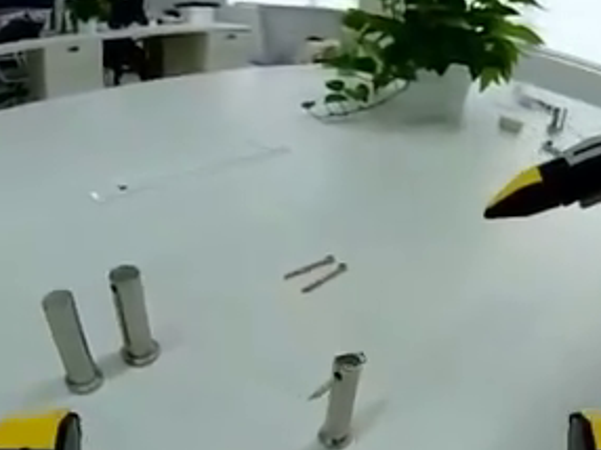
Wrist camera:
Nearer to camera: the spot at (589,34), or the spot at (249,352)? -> spot at (249,352)
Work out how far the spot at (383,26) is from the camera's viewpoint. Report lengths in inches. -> 32.1
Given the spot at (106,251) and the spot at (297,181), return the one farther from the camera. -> spot at (297,181)
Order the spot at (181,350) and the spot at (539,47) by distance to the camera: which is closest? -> spot at (181,350)
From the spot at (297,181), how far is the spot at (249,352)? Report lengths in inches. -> 11.4
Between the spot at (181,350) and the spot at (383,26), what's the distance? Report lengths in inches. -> 29.8
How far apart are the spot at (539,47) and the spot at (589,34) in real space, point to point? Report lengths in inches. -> 12.4
